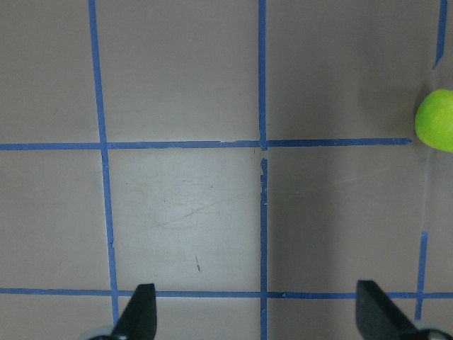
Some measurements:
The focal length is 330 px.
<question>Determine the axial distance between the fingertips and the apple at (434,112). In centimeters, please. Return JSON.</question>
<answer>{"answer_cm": 26.8}</answer>
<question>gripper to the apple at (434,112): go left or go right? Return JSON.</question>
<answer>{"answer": "right"}</answer>
